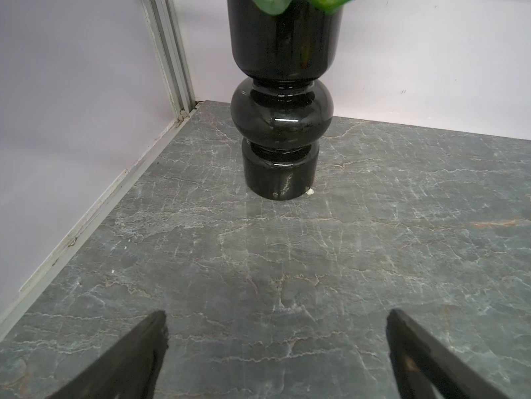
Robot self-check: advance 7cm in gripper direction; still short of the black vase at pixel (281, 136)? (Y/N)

Y

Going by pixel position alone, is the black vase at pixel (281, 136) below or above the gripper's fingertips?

above

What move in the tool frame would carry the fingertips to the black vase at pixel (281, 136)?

right: 0.9cm; up: 4.1cm; forward: 14.7cm

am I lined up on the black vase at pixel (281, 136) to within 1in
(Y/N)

N

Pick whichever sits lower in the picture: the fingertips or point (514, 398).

point (514, 398)

